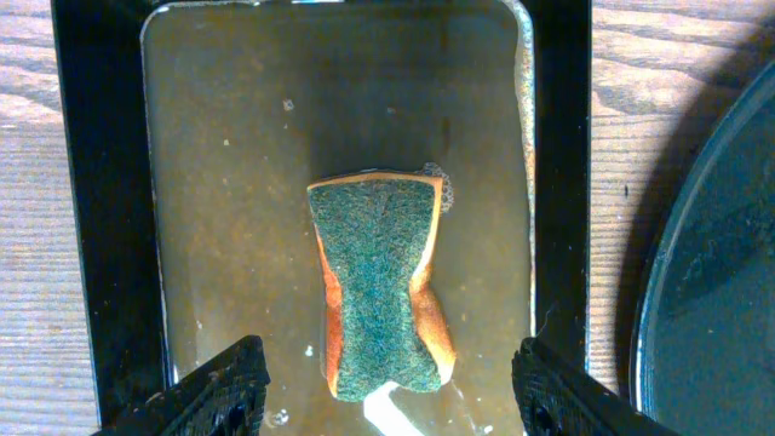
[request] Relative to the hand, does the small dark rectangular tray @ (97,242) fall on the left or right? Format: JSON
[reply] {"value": "left"}
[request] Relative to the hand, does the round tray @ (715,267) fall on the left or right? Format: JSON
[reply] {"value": "right"}
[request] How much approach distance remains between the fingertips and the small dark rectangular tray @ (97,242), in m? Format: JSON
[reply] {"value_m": 0.054}
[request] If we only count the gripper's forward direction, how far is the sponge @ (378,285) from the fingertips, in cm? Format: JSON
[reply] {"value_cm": 5.4}
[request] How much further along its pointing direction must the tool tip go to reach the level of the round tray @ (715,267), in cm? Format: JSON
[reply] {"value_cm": 8.4}
